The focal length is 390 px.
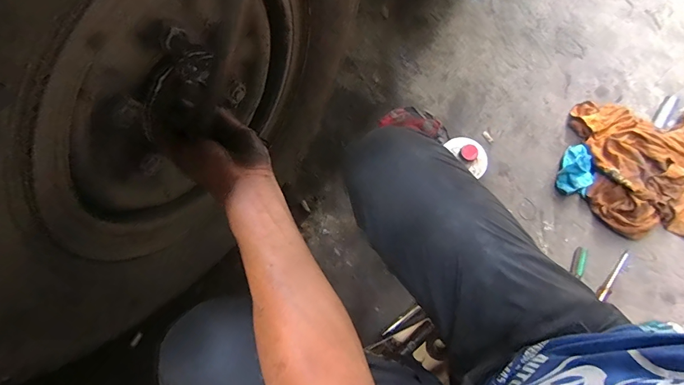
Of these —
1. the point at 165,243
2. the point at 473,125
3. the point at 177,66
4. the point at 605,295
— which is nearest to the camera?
the point at 177,66

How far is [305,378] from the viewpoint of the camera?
0.313 m

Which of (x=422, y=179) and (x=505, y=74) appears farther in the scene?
(x=505, y=74)

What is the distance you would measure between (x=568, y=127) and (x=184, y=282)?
34.13 inches

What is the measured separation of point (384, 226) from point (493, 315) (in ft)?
0.523

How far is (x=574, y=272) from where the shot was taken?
0.803 meters

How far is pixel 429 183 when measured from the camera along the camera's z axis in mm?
452

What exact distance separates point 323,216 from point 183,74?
48.0 centimetres

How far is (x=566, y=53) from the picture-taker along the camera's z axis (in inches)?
37.12

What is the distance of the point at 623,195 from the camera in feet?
2.600

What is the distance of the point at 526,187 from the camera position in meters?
0.860

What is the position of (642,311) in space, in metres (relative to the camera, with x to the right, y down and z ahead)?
(0.614, 0.243, 0.793)

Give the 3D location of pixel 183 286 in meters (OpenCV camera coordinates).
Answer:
(-0.225, 0.134, 0.547)

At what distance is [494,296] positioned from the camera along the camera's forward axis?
1.437 feet

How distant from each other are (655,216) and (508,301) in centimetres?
60.5

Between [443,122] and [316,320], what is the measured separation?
698 millimetres

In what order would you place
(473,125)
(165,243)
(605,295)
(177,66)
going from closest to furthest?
1. (177,66)
2. (165,243)
3. (605,295)
4. (473,125)

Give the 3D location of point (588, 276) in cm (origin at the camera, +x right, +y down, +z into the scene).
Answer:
(51.0, 17.4, 80.0)

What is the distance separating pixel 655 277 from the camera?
2.620 ft

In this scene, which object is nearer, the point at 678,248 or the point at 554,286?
the point at 554,286

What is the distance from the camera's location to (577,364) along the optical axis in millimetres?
323

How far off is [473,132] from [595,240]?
0.348 meters
